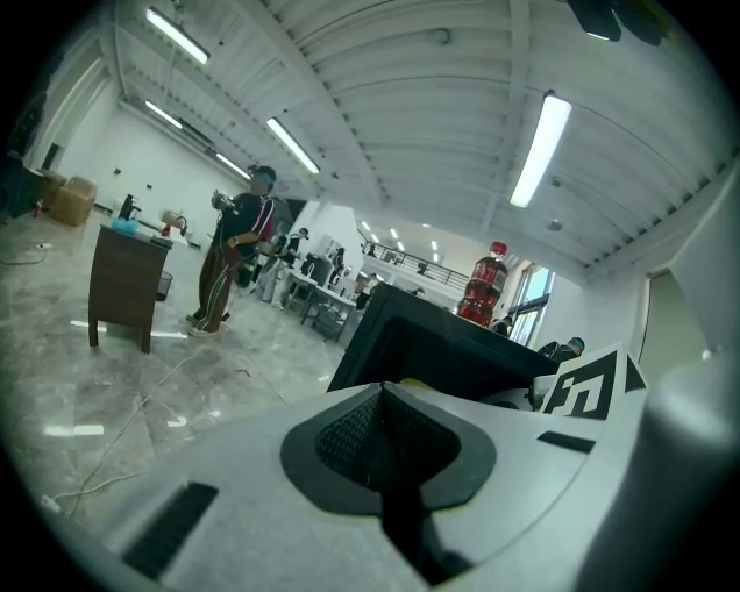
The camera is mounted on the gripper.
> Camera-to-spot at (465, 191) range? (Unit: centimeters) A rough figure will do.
199cm
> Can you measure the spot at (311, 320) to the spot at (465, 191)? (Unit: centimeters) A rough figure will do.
357cm
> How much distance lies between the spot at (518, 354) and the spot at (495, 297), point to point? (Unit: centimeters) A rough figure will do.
11cm
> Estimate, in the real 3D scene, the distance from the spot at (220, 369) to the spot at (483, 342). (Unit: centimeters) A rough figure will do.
172cm
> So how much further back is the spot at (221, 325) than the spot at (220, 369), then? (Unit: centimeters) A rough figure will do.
58cm
